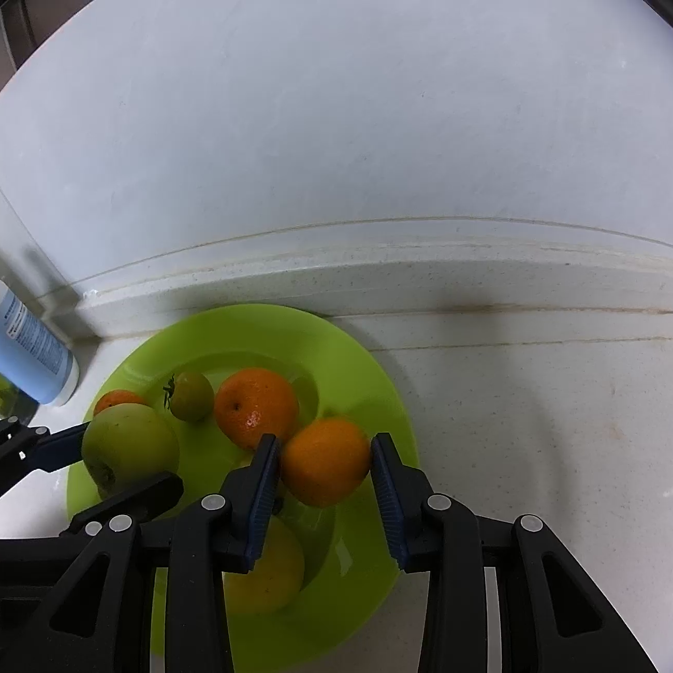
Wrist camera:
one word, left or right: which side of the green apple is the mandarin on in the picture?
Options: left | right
right
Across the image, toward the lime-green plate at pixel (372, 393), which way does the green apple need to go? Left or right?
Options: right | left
right
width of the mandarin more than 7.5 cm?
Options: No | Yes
No
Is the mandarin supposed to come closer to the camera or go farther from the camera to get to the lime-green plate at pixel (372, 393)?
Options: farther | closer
farther
